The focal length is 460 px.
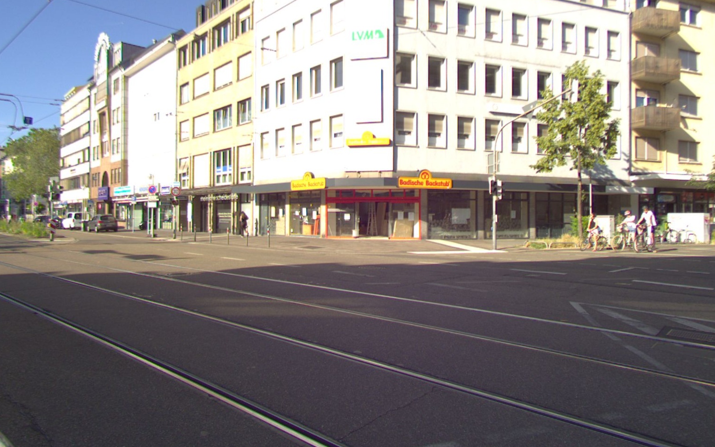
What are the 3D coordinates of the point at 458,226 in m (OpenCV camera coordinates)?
(5.52, 0.14, 25.50)

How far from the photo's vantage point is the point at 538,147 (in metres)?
27.4

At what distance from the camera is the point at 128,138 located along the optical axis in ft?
166

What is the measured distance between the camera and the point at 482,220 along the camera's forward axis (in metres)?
26.0

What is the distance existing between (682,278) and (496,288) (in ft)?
17.2

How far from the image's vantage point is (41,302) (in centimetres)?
785

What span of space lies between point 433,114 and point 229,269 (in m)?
16.0

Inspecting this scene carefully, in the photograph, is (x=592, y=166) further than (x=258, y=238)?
No

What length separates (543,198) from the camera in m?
30.7

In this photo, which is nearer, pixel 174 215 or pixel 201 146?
pixel 201 146

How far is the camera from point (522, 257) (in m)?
17.8

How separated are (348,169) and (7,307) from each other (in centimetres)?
1817

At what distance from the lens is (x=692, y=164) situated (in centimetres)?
3153

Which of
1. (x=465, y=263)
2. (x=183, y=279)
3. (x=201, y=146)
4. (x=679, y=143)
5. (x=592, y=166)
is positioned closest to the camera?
(x=183, y=279)

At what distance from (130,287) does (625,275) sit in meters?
11.4

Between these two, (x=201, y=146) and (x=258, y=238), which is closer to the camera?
(x=258, y=238)

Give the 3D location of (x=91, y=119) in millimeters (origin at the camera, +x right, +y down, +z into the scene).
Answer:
(-34492, -13114, 60026)

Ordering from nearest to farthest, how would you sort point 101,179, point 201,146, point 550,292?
point 550,292, point 201,146, point 101,179

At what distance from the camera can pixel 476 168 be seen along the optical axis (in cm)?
2571

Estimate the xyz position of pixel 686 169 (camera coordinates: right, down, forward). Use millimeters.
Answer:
(19744, -3148, 27690)

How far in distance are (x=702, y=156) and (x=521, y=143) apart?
15089 millimetres

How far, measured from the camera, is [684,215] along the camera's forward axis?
25.9 metres

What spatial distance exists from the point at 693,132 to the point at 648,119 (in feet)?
18.2
